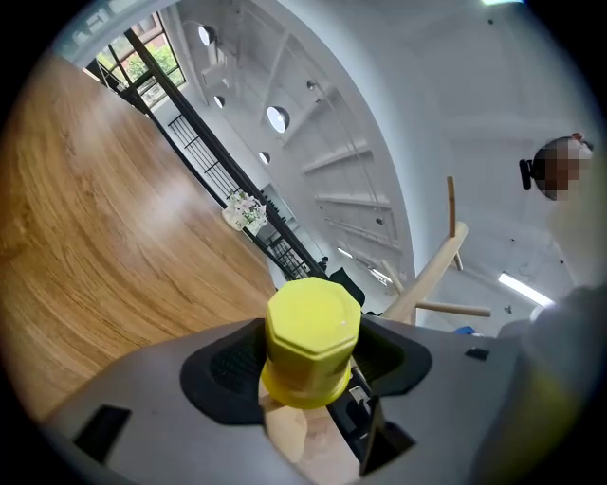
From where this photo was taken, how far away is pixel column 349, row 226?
583 centimetres.

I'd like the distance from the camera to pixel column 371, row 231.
500 centimetres.

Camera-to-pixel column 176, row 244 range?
21 centimetres.

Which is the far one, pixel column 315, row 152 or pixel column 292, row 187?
Pixel column 292, row 187.

